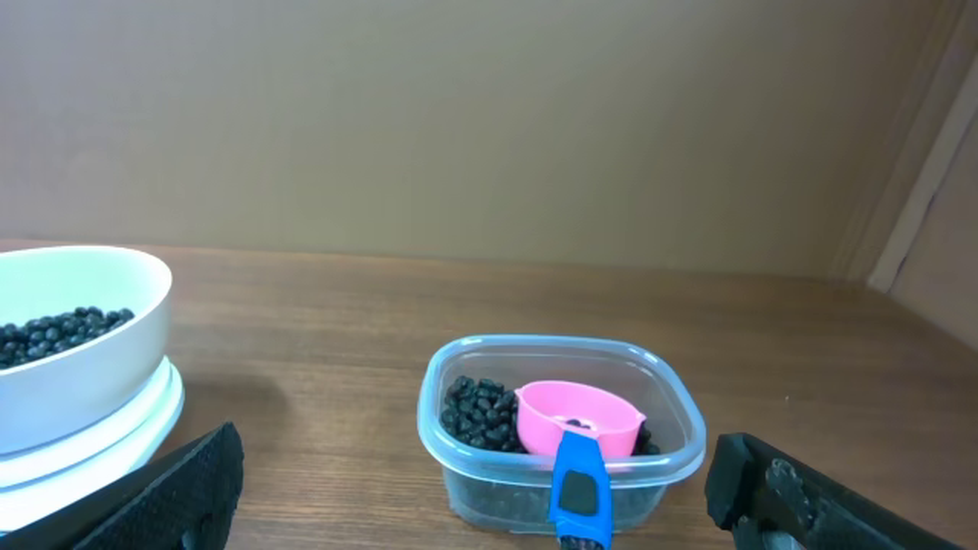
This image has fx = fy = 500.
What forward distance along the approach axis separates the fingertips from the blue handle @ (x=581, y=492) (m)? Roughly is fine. ~0.08m
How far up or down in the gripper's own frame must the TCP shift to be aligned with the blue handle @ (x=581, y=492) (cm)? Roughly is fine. 10cm down
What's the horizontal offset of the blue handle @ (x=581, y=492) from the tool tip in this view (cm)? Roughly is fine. 4cm right
